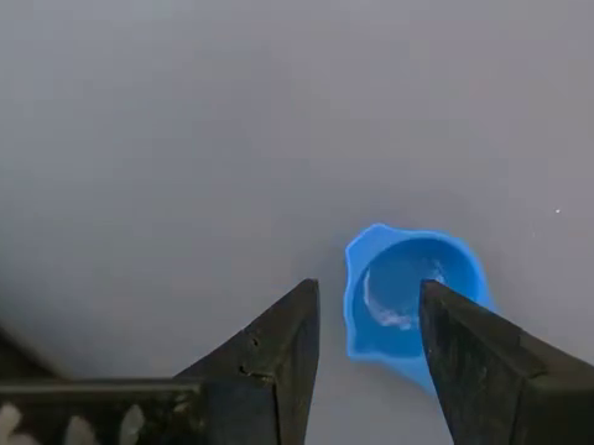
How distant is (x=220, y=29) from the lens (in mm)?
146

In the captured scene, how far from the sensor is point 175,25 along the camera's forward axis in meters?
0.145

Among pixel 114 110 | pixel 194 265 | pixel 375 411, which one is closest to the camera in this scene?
pixel 114 110

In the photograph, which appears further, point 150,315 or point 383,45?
point 150,315

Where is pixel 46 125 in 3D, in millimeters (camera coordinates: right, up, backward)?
(-89, 35, -151)

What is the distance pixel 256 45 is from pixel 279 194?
0.057m

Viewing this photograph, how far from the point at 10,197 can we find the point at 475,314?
16.6 centimetres

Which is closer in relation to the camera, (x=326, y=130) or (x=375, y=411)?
(x=326, y=130)

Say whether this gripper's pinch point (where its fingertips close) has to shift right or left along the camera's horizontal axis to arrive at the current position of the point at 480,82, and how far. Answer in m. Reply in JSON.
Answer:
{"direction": "right", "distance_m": 0.056}

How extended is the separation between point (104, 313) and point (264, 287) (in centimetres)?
6.7

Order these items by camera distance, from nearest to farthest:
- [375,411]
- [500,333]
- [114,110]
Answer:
[500,333]
[114,110]
[375,411]

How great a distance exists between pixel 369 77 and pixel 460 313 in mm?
107

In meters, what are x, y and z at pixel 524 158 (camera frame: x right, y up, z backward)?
(0.102, 0.029, -0.171)

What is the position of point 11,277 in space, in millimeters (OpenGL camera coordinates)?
(-112, -22, -168)

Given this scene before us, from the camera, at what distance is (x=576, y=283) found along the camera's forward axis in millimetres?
194

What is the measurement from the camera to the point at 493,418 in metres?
0.063

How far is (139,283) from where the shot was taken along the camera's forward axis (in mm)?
173

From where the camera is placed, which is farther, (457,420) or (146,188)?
(146,188)

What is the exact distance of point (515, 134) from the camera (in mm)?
167

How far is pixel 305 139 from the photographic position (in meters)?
0.161

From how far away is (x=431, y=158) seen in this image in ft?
0.549

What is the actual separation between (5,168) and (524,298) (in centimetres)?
23.2

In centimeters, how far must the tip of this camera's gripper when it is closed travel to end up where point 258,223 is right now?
7.4

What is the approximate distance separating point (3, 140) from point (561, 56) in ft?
0.719

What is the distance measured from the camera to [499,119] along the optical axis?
0.165 metres

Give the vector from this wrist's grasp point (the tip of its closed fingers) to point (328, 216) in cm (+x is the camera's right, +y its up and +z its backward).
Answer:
(-0.7, 2.3, -6.4)

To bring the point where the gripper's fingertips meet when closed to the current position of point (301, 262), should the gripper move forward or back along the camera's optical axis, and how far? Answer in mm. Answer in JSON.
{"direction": "forward", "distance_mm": 69}
